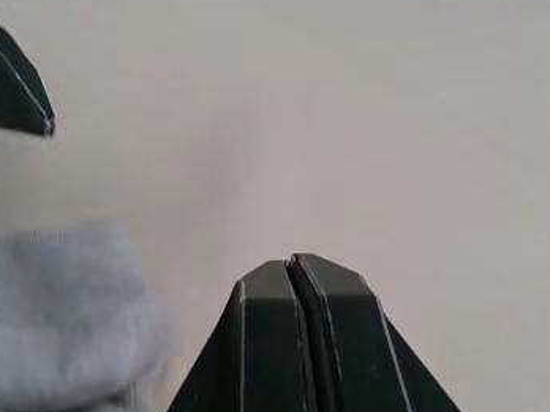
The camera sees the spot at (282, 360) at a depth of seven centimetres.
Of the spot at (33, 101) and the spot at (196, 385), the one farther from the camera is the spot at (33, 101).
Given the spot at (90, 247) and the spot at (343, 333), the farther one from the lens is the spot at (90, 247).
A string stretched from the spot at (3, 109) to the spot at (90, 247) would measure five centimetres.
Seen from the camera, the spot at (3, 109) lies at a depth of seventeen centimetres.
